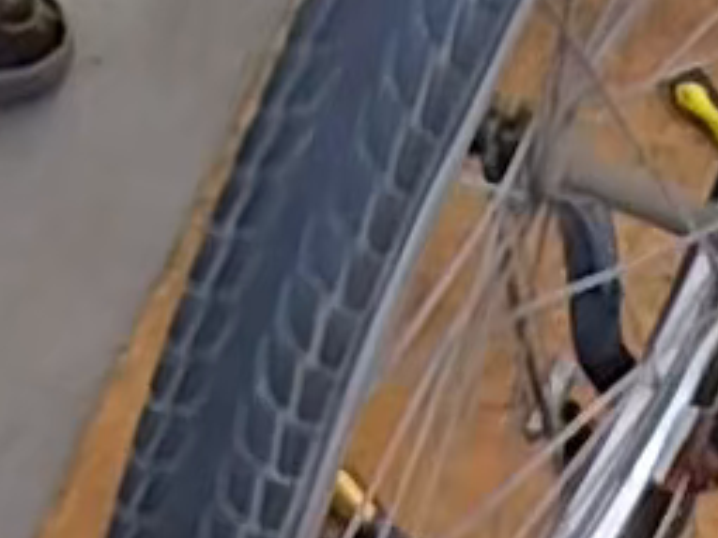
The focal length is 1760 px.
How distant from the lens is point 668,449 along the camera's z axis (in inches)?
30.79

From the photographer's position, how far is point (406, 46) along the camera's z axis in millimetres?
276

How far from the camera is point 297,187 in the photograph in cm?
28.0

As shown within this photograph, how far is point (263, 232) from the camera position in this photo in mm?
282

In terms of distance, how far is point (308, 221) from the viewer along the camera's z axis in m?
0.280

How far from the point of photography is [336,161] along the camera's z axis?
0.278 m

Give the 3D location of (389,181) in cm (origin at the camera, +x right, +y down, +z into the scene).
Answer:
(0.5, -1.4, 28.1)

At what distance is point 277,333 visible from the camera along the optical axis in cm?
28.4

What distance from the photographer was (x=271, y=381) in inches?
11.25

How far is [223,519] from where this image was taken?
29.3cm
